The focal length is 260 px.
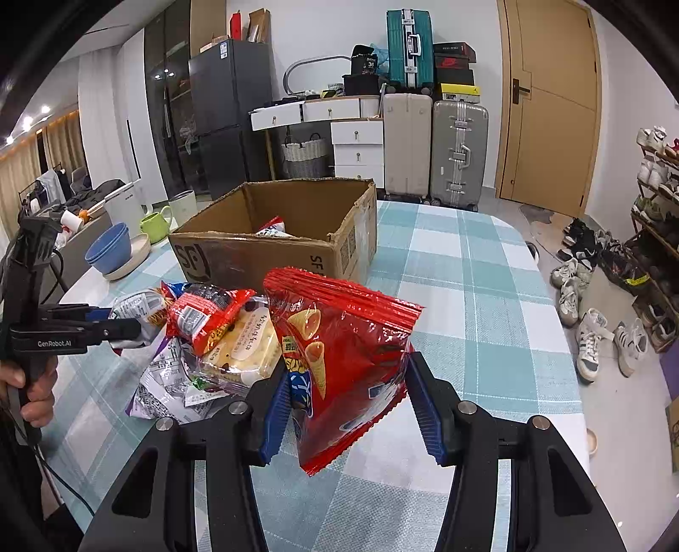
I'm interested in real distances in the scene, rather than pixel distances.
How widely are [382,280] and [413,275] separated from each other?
0.146ft

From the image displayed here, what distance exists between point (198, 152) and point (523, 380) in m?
3.188

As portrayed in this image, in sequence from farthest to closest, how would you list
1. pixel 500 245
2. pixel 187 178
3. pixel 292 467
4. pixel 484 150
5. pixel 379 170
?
pixel 187 178 > pixel 379 170 > pixel 484 150 > pixel 500 245 > pixel 292 467

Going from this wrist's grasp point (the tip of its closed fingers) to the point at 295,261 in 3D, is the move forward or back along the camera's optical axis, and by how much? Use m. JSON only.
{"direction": "forward", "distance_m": 0.089}

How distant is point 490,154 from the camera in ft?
6.387

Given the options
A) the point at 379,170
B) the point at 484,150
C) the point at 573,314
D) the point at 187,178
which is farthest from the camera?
the point at 187,178

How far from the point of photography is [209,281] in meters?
0.277

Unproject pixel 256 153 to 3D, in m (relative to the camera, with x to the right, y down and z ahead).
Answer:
(-0.915, -1.348, 2.123)

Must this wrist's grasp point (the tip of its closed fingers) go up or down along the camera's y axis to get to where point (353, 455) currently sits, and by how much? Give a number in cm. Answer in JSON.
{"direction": "down", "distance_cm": 9.1}

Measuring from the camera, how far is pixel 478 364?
23.6 centimetres

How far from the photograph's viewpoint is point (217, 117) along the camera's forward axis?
1.808 meters

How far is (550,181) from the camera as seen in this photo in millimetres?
1911

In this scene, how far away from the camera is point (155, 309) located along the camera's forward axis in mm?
191

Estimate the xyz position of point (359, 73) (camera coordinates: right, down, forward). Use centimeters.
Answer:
(5.7, -160.8, 139.4)

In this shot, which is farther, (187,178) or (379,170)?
(187,178)

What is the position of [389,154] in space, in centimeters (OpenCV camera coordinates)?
(26.8, -99.9, 165.9)

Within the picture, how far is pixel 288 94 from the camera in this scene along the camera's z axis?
1987mm

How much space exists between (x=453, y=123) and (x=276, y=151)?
1.663m

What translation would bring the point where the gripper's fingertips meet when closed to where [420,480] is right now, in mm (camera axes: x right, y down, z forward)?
(51, 105, 28)

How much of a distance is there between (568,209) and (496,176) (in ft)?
3.300

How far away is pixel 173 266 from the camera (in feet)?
1.408

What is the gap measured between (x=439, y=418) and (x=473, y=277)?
315 millimetres

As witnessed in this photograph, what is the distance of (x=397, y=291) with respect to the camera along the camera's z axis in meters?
0.329

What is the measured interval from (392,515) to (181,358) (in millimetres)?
222

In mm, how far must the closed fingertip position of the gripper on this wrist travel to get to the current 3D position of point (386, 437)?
103

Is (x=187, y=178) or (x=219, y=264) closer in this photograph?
(x=219, y=264)
